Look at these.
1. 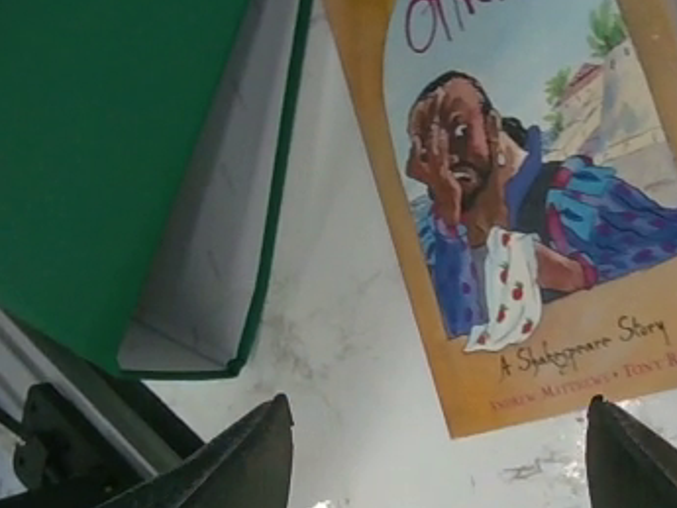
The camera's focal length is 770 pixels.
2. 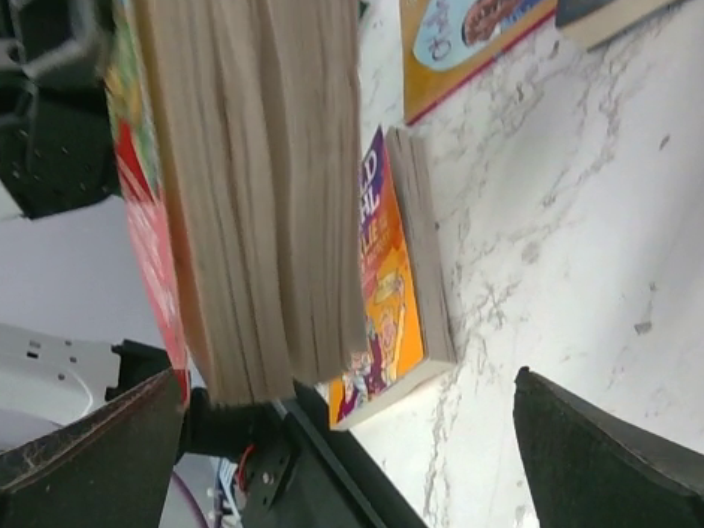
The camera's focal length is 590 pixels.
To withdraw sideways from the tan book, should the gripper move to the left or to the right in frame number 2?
right
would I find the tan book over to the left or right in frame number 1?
right
